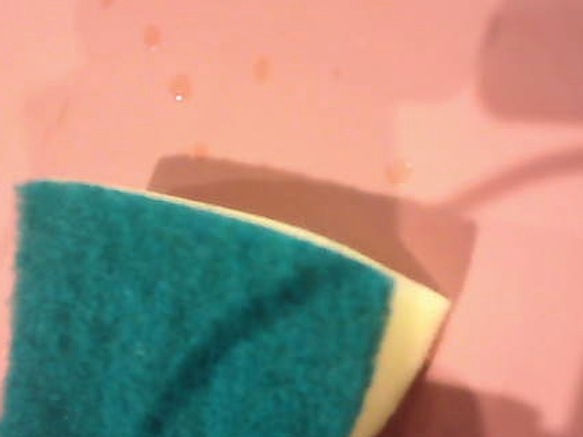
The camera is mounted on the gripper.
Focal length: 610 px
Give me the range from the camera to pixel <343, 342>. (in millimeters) 82 mm
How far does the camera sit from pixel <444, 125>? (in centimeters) 10.8 cm
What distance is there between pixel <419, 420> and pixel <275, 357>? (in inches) 1.3 in
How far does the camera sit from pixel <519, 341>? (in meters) 0.097 m
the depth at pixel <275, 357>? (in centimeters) 8.4 cm
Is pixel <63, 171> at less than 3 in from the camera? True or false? false
